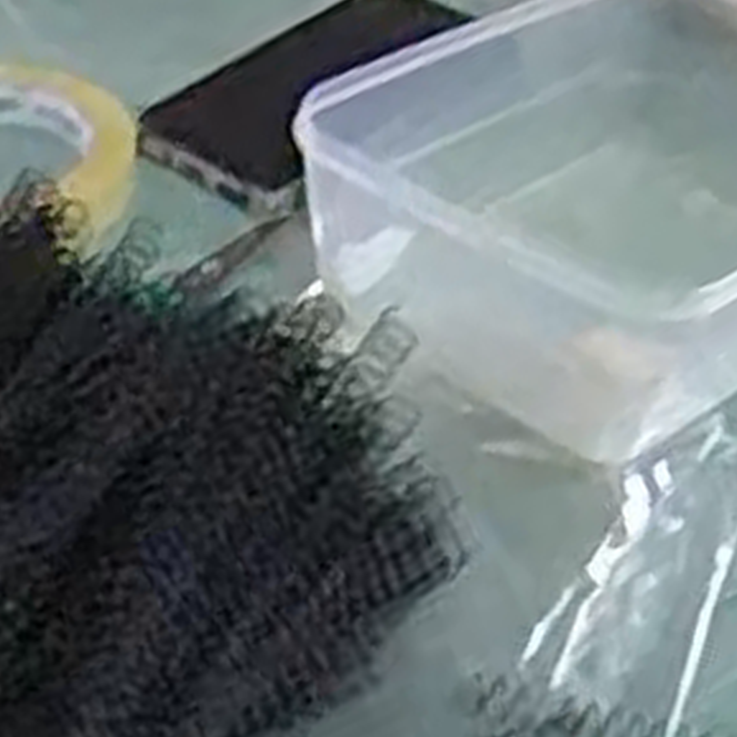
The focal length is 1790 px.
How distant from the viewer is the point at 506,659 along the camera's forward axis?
1.661 ft

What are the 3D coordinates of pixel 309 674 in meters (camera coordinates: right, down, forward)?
(-0.016, 0.083, 0.492)

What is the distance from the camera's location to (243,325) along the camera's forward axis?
516 millimetres

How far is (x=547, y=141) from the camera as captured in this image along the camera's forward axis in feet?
2.307

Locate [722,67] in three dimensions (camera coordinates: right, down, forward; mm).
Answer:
(141, -120, 715)

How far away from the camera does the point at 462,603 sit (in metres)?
0.512

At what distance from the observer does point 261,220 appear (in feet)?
2.180

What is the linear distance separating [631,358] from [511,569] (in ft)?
0.314

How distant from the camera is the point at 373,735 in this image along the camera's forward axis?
19.18 inches

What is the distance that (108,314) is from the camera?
531 mm

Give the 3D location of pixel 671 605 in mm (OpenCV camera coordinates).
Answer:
(89, 70, 538)

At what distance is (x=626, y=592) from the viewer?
536 mm

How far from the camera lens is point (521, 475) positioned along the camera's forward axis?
550 millimetres
